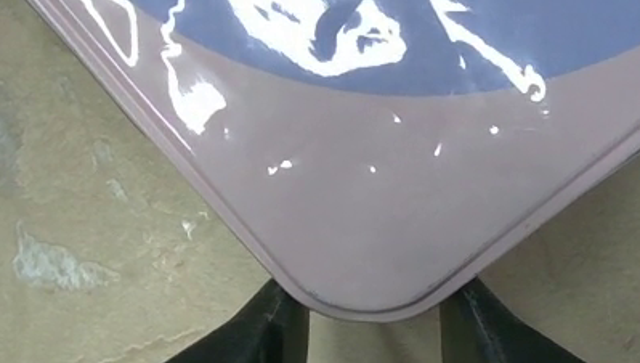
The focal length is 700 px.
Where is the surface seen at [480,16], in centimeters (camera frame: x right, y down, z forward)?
(2.5, -2.5, 10.7)

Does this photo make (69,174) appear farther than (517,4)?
Yes

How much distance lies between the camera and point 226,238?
0.181 metres

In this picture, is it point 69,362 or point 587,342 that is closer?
point 587,342

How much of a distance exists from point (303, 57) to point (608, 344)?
0.107 meters

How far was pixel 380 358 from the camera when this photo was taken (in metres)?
0.174

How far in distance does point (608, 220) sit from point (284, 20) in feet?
0.321

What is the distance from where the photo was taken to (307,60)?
4.38 inches

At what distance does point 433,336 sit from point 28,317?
0.354 ft

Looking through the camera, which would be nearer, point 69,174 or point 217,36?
point 217,36

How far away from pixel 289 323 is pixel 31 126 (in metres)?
0.114

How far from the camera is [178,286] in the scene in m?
0.184

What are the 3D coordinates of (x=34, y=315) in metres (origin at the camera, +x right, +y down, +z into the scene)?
(-0.075, 0.036, 0.191)

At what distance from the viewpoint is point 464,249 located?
0.110 m

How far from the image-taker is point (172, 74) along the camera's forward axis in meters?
0.115

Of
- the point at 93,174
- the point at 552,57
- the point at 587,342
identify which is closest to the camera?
the point at 552,57

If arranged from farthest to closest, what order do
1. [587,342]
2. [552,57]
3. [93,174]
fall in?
[93,174], [587,342], [552,57]

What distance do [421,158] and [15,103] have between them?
0.418 ft

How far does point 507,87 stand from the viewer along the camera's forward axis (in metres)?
0.106

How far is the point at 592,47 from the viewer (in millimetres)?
104

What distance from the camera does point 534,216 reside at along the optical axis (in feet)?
0.352

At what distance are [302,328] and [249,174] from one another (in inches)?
1.14

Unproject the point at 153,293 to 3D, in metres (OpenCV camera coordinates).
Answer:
(-0.043, 0.029, 0.185)
